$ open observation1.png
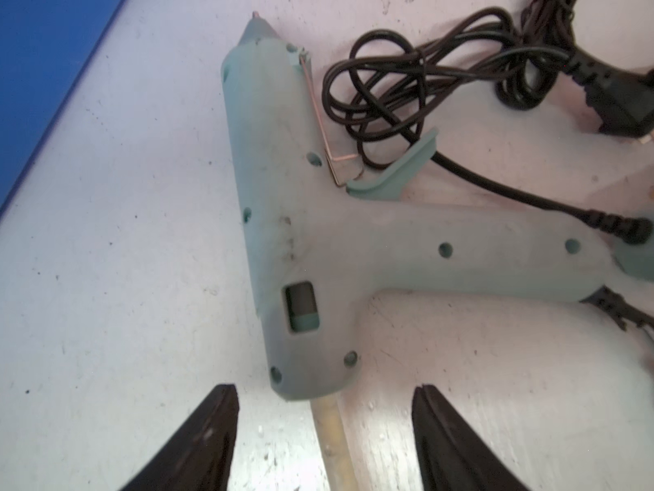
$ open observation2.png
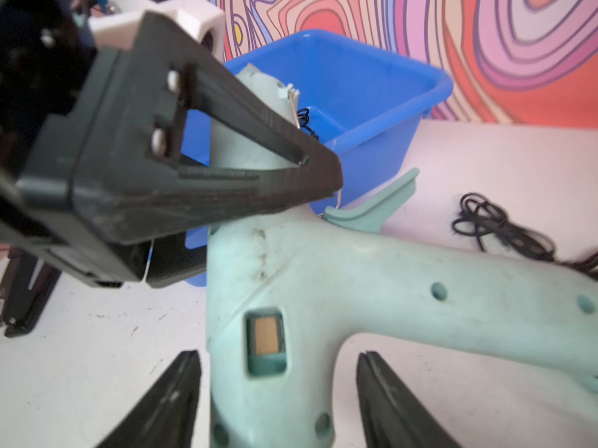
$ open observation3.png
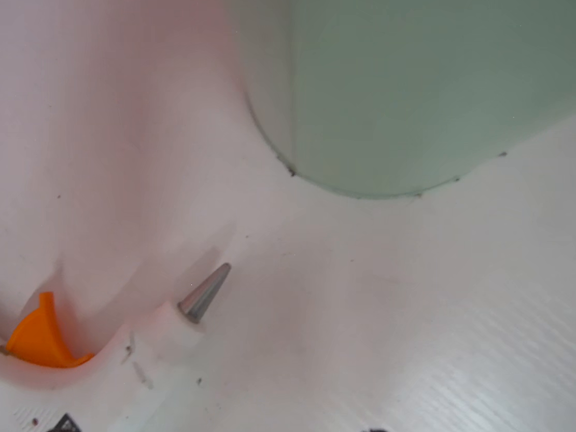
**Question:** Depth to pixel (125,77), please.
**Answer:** Around 6.0 in

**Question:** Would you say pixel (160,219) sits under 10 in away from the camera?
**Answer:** Yes

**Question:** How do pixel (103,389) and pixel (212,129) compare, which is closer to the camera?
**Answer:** Pixel (103,389)

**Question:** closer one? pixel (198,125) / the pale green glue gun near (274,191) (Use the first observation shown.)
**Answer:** The pale green glue gun near (274,191)

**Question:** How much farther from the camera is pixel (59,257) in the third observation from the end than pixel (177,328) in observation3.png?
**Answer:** 1.6 in

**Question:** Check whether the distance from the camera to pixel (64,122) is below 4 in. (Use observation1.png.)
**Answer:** No

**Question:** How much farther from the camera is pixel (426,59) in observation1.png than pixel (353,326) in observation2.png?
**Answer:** 2.1 in

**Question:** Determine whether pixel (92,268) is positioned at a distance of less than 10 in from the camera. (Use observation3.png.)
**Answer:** Yes

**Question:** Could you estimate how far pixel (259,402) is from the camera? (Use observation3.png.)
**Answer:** Around 5.3 in

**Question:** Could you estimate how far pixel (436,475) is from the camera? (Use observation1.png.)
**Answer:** Around 3.1 in

